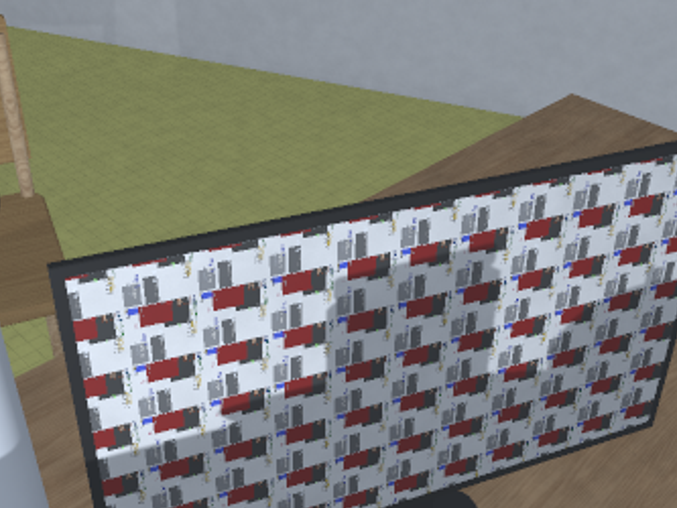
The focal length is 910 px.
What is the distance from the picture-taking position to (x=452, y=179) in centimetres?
158.9

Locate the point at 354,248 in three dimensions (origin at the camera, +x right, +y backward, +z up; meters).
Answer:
(0.012, -0.659, 0.004)

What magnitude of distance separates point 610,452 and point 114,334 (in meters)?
0.675

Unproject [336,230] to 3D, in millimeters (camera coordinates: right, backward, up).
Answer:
(-1, -643, 17)

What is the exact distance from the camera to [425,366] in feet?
2.482

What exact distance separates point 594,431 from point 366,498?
0.807 feet

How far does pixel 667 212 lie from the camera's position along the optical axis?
76.6cm

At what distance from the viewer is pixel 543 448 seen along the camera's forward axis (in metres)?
0.884

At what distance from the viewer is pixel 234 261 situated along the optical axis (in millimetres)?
625

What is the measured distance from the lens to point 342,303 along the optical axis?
684 mm

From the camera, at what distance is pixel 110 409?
0.656 m

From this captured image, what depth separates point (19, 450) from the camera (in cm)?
69.6

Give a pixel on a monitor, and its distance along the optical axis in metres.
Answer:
[381,374], 0.742 metres
